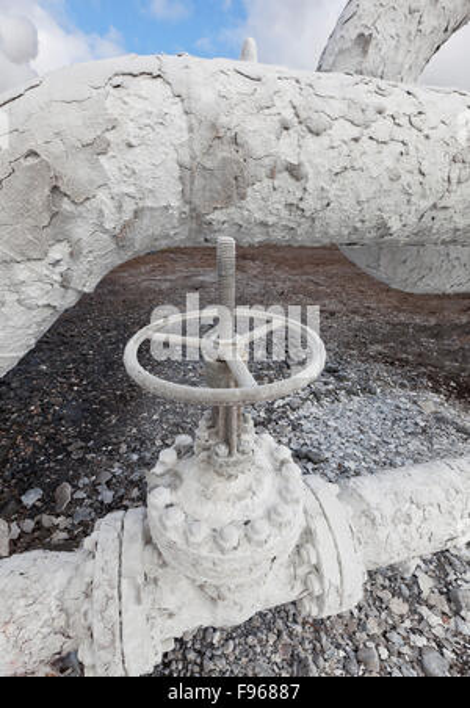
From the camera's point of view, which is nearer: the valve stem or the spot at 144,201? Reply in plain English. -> I'd say the valve stem.
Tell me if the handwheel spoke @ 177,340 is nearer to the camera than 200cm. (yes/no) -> yes
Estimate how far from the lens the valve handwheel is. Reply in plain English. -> About 87.0cm from the camera.
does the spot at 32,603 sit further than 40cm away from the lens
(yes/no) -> yes
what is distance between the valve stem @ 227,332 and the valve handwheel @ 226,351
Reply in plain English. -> It's about 4.4cm.
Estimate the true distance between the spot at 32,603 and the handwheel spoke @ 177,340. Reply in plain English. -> I get 70.7cm.
